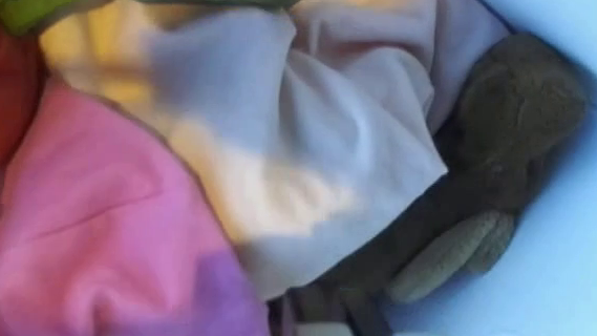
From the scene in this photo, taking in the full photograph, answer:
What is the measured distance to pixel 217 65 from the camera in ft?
0.891

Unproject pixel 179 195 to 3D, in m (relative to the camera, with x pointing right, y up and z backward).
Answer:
(-0.041, -0.009, -0.261)

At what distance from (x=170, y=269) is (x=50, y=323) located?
0.048 meters

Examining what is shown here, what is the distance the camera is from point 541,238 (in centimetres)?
33.9

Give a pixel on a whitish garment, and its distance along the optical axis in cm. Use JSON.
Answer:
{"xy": [294, 125], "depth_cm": 27.1}

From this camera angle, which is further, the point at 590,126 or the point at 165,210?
the point at 590,126

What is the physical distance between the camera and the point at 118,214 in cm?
26.3

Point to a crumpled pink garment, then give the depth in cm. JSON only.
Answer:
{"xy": [105, 271], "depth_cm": 26.2}

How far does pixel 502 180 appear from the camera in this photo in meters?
0.306

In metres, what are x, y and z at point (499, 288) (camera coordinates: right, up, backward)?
(0.085, -0.052, -0.341)

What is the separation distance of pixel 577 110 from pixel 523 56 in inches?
1.09

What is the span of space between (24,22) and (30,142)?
0.043m

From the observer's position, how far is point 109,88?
0.276 meters

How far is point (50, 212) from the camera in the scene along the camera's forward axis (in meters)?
0.266

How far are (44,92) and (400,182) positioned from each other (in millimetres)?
133

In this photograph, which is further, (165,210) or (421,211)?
(421,211)

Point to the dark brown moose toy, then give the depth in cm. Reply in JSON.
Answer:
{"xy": [514, 103], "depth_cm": 29.6}

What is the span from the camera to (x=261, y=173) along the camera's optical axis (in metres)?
0.265

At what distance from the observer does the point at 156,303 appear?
262 mm
